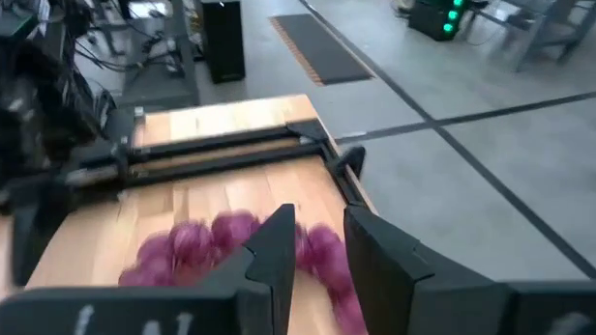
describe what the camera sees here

Two dark gripper fingers point toward a curved row of round purple objects on a light wooden tabletop, with black bars across the table and a grey floor with dark lines beyond.

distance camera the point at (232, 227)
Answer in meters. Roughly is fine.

Close to 0.3 metres.

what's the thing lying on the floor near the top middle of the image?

It's a dark rectangular mat or panel lying flat on the grey floor.

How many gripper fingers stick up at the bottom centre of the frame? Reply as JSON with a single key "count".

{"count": 2}

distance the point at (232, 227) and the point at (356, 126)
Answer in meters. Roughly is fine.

That's roughly 1.5 metres.

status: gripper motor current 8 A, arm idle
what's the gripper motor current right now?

The gripper motor current is 8 A.

